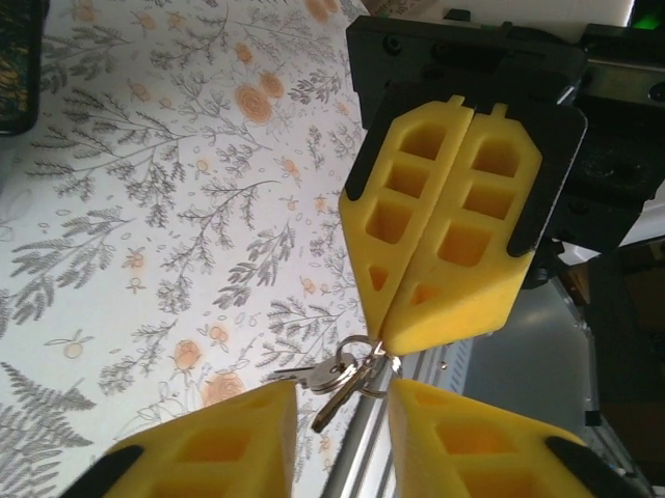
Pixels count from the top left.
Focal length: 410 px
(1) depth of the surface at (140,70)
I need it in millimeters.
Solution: 304
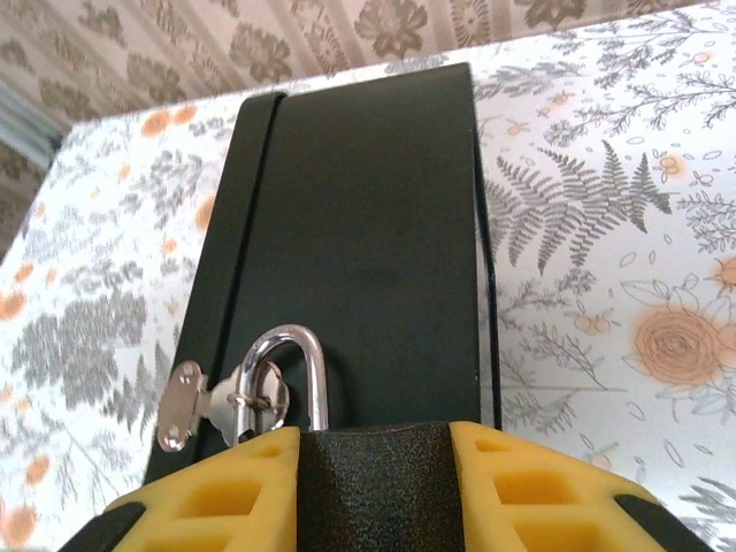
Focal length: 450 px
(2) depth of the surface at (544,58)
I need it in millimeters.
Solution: 365
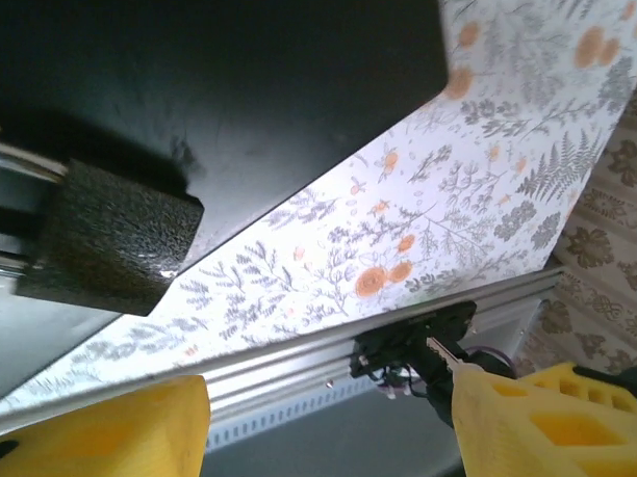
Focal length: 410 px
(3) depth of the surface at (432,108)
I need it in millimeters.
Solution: 354
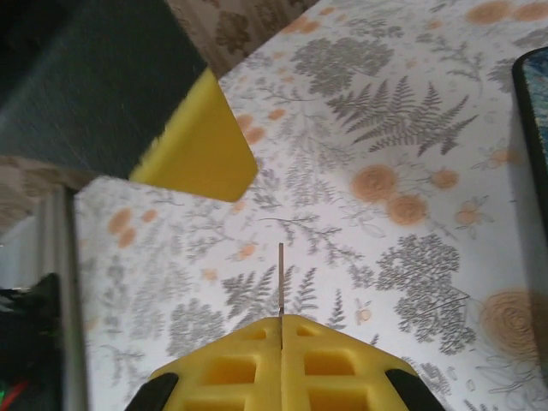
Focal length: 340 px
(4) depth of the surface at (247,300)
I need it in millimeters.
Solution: 287
